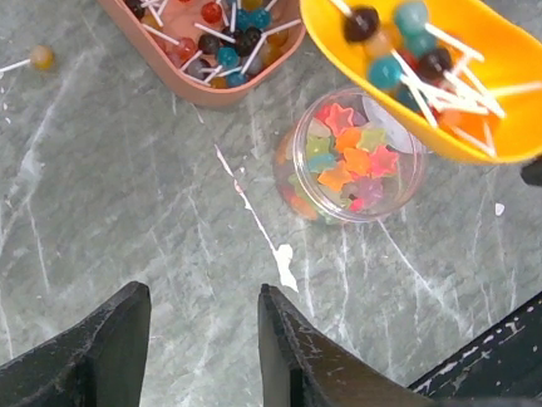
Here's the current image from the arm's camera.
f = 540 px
Question: From this vantage point, how far off is point 522,212?
Answer: approximately 17 inches

Question: From this vantage point, how far off is the oval orange tray at 163,59?
Answer: approximately 13 inches

Question: From this vantage point, how far off is the loaded scoop at 511,101?
Answer: approximately 10 inches

Question: From this vantage point, how far off is point 102,385?
Answer: approximately 4 inches

Question: From this vantage point, how far off is point 156,214?
Answer: approximately 14 inches

Question: From this vantage point, how far off is point 404,73?
Answer: approximately 9 inches

